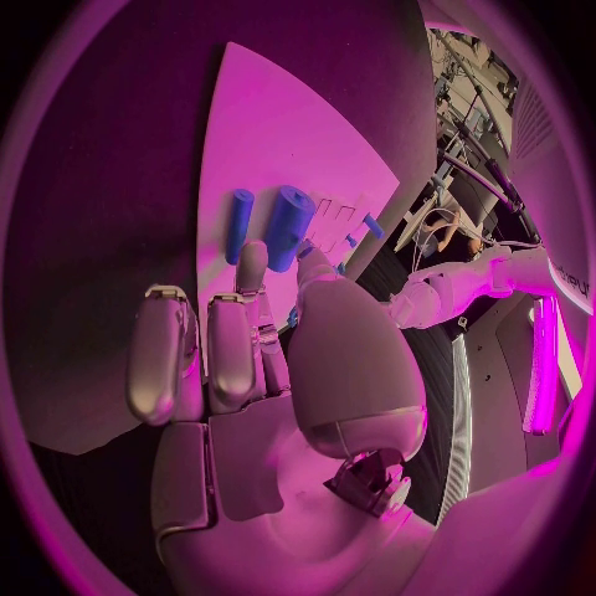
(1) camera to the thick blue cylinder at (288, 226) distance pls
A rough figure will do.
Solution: Roughly 12cm.
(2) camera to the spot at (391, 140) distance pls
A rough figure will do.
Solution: Roughly 17cm.
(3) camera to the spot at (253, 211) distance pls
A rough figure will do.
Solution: Roughly 13cm.
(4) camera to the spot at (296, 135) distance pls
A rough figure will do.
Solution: Roughly 10cm.
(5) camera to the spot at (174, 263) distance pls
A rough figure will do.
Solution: Roughly 11cm.
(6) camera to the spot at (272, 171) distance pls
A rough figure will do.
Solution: Roughly 11cm.
